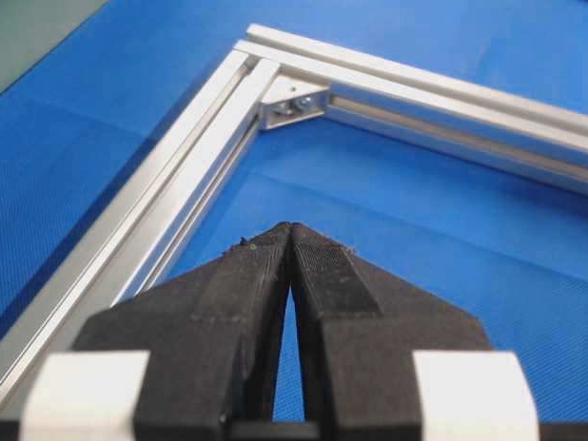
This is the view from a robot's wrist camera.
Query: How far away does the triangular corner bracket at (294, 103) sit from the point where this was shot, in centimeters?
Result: 32.3
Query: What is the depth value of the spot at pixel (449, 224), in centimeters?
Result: 29.5
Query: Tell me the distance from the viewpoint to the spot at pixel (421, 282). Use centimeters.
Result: 27.1
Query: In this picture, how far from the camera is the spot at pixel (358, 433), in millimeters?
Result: 64
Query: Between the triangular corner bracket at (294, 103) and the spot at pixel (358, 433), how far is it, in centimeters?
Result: 27.3
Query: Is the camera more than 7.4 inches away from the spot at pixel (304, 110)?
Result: Yes.
